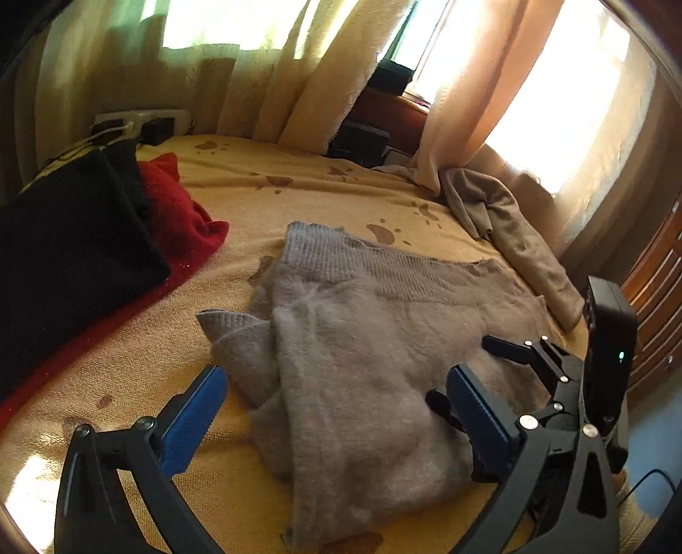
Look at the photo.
When you look at this picture and think about how far things are from the camera, which would you say is nearer, the spot at pixel <432, 401> or the spot at pixel <478, 171>? I'd say the spot at pixel <432, 401>.
The spot at pixel <180, 428> — depth? Answer in mm. The camera is 64 mm from the spot at pixel <180, 428>.
How far does the camera sit from the spot at pixel <274, 178>? Answer in mm. The spot at pixel <274, 178> sits about 313 mm away.
How far does the camera sit from the spot at pixel <295, 419>? Answer in mm. That's 105 mm.
Need to know if the spot at pixel <450, 301> is further from the camera than the spot at pixel <443, 166>. Write 1 for yes and 0 for no. 0
What's the spatial distance between the spot at pixel <274, 178> and the spot at pixel <295, 419>? Answer in mm. Roughly 297 mm.
